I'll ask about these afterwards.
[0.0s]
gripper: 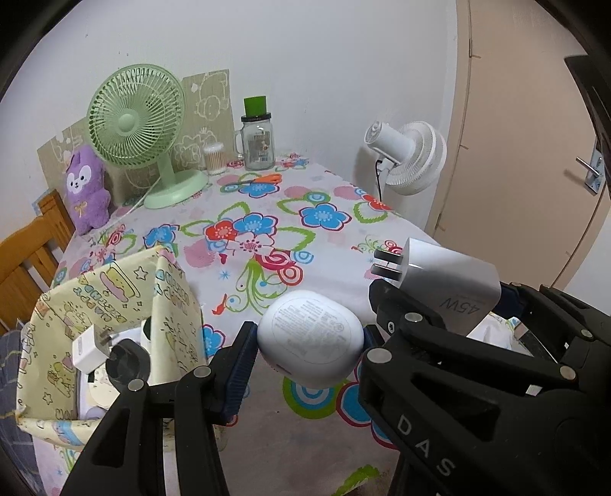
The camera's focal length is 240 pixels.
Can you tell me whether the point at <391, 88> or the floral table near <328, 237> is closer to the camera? The floral table near <328, 237>
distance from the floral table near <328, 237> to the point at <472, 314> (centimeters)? Approx. 25.2 centimeters
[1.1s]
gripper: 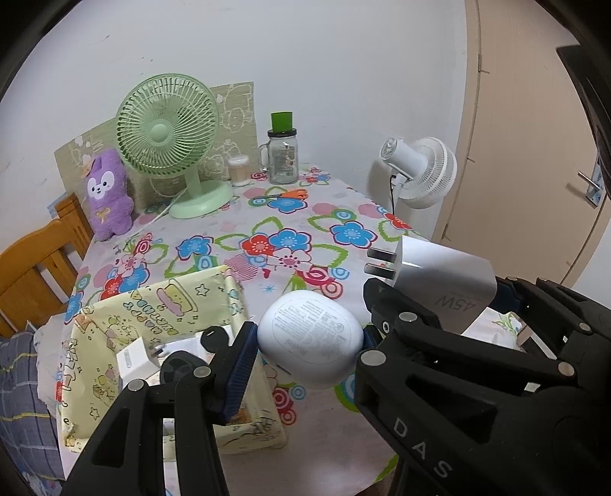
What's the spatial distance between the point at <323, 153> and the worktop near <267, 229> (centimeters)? Approx. 45.1 centimeters
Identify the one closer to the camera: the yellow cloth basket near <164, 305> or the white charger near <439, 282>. The white charger
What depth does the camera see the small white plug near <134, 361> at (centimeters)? Approx. 18.5 centimeters
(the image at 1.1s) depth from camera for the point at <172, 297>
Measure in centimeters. Approx. 20.4 centimeters
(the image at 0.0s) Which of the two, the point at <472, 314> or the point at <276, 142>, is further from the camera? The point at <276, 142>
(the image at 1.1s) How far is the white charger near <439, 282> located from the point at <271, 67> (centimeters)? Approx. 68.7 centimeters
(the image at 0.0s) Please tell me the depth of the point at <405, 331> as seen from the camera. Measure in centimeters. Approx. 7.5 centimeters
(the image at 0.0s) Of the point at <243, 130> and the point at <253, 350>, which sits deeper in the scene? The point at <243, 130>
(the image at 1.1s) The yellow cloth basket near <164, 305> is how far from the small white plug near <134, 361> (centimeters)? Approx. 7.5 centimeters
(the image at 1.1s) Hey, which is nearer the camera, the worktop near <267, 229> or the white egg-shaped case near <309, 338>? The white egg-shaped case
